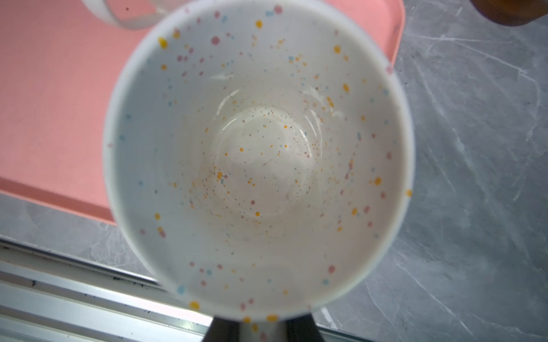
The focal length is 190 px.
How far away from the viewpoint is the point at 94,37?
17.6 cm

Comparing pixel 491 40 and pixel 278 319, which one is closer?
pixel 278 319

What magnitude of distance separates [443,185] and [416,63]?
0.396ft

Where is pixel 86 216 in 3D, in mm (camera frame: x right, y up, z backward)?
(-158, -42, -168)

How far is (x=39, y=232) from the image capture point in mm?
180

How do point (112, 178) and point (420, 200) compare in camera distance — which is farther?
point (420, 200)

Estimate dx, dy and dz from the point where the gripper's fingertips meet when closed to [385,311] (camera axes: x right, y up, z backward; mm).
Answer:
(123, -90, -103)

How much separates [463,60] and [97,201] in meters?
0.38

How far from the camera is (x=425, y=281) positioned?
19.8 cm

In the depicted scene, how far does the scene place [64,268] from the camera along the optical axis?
0.611 feet

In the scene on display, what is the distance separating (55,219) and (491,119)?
1.449ft

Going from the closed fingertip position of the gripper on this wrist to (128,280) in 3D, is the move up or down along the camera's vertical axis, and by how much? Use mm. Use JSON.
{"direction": "down", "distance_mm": 56}

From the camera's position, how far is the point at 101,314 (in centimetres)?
18.5

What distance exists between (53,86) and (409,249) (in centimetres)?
37.2

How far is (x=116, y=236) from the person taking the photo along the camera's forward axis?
0.597 feet

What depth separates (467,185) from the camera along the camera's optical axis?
0.20 metres

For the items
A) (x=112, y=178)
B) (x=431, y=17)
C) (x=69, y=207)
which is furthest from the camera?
(x=431, y=17)

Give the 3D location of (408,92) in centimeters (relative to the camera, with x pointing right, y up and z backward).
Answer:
(14.3, 6.9, -19.5)

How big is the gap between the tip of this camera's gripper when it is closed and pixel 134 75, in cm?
9.2

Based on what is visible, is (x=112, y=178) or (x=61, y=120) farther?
(x=61, y=120)

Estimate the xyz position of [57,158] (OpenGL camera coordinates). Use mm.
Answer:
(-192, 6, -176)

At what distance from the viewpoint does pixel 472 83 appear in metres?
0.20

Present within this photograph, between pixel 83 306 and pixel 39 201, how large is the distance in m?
0.10

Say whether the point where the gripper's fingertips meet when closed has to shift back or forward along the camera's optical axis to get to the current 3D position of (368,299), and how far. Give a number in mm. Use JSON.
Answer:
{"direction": "forward", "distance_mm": 102}

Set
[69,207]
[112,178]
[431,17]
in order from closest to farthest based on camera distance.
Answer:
[112,178]
[69,207]
[431,17]

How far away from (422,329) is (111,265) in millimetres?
318

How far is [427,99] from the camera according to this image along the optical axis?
0.643 ft
